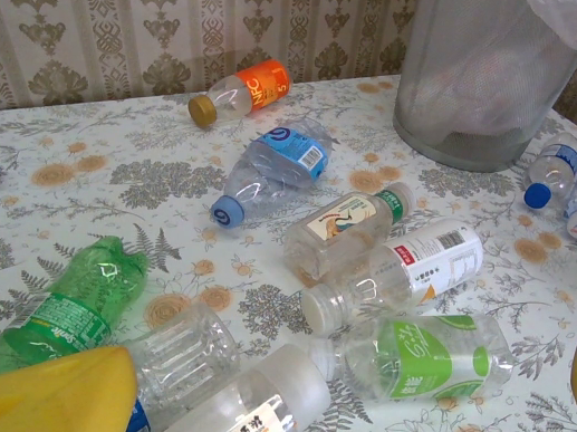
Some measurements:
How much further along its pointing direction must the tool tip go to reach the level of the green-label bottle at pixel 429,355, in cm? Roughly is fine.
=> 18 cm or so.
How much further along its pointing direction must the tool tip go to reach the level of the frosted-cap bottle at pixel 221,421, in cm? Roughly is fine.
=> 12 cm or so.
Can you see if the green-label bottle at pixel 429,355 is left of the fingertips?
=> No.
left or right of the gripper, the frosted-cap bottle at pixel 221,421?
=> Left.
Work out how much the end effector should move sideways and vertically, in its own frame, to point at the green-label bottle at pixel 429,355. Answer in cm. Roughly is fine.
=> Shift 6 cm to the right and 17 cm down.
